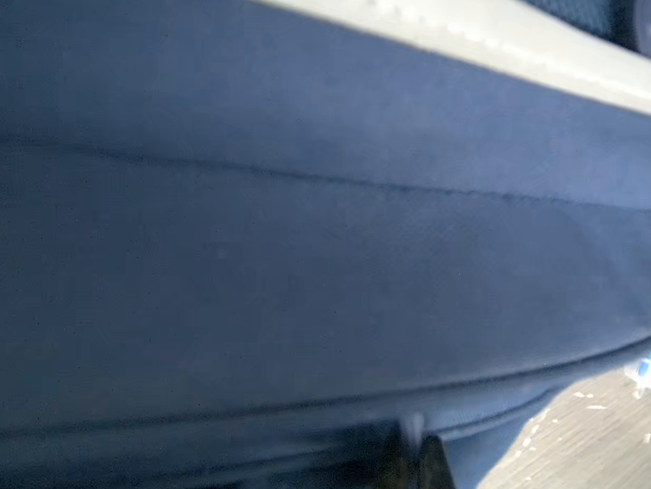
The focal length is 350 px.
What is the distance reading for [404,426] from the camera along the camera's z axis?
79mm

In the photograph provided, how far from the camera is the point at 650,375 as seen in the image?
218 mm

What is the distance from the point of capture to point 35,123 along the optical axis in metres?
0.054

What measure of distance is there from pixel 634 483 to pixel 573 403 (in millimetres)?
144

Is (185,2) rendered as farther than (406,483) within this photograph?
No

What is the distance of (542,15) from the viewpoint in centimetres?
5.7

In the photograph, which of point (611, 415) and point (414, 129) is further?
point (611, 415)

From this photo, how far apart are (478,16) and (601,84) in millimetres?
32

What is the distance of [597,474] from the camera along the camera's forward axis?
0.228m

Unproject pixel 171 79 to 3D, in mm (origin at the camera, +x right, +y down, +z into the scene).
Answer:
(-19, -20, 52)

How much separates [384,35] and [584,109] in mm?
45

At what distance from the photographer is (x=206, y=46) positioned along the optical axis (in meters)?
0.051

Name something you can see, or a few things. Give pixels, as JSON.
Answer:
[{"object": "navy-blue fabric student bag", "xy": [274, 229]}]

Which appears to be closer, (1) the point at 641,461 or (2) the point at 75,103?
(2) the point at 75,103

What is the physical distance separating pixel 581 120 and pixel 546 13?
0.068 feet

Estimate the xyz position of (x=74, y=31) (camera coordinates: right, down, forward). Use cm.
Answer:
(-2.9, -2.3, 5.1)

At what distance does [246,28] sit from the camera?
0.165ft

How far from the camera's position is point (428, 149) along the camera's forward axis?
0.195 ft
